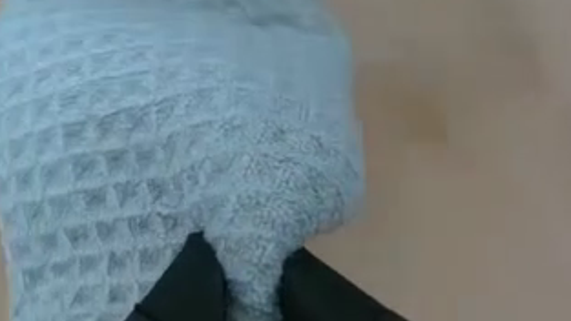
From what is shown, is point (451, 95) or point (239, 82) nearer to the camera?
point (239, 82)

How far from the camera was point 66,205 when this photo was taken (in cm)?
11.2

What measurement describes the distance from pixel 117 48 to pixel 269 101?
34 millimetres

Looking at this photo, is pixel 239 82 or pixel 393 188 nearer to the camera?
pixel 239 82

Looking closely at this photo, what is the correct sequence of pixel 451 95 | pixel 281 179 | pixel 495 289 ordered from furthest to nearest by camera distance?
pixel 451 95 → pixel 495 289 → pixel 281 179

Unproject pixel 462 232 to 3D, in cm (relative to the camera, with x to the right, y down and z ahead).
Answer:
(6.7, 2.8, 24.2)

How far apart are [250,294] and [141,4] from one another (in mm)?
76

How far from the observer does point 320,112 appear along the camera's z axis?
0.386 ft

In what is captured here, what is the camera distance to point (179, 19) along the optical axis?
0.427 feet

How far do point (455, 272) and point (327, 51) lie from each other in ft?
0.438

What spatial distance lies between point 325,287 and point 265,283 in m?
0.011

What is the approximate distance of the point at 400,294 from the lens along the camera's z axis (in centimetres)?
23.3

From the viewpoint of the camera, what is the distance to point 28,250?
0.112m

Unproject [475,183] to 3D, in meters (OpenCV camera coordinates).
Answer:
(0.074, 0.009, 0.250)

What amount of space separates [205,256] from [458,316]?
16.1cm

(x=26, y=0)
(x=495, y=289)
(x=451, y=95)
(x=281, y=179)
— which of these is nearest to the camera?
(x=281, y=179)

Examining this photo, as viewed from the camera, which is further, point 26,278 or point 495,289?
point 495,289

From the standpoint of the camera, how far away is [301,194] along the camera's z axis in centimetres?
10.5

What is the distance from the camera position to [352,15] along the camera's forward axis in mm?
289

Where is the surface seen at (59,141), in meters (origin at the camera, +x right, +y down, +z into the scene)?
(-0.046, -0.004, 0.113)

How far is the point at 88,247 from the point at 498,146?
0.633 ft

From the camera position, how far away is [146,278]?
0.348 ft

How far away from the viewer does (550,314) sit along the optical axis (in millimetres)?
228
